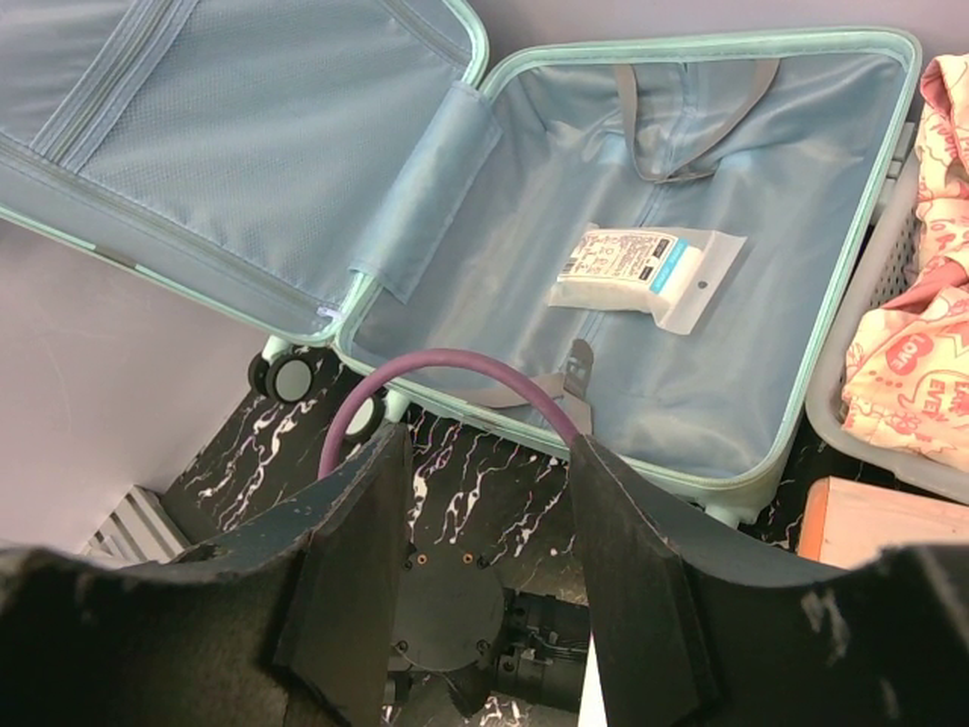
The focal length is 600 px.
claw tip to the white packet at (660,271) distance	413 millimetres
